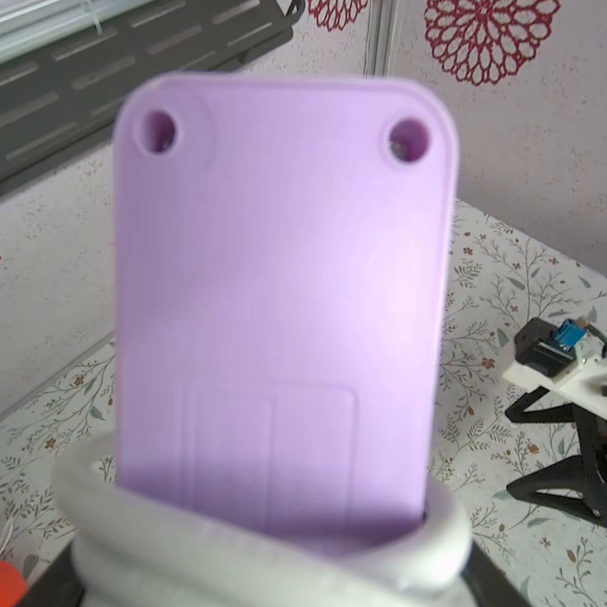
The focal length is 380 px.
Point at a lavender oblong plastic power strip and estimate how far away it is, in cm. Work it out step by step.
Location: (284, 233)
Endpoints: (116, 310), (441, 318)
Size in pixels = √((441 - 116)² + (318 - 310)²) = 325 px
True size ≈ 5.2 cm
Depth = focal length × true size / size in pixels = 380 × 5.2 / 325 = 6.1 cm
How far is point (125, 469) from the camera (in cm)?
6.3
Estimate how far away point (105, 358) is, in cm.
61.4
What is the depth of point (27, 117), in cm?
34.2
